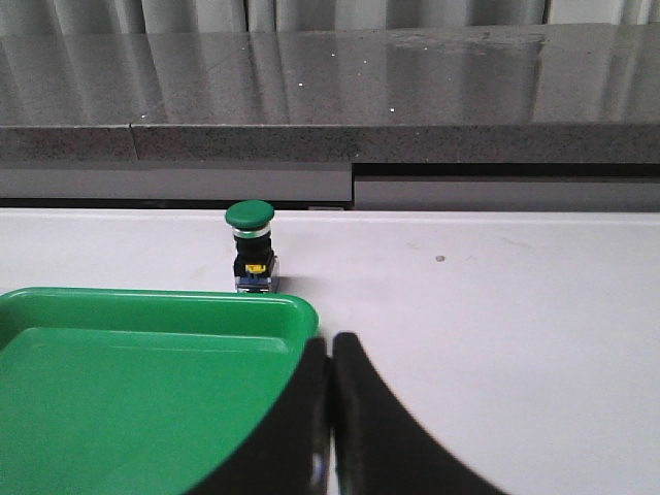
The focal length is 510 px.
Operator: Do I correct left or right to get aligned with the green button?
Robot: Confirmed: left.
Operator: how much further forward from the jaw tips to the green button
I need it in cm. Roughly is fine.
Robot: About 27cm along the axis.
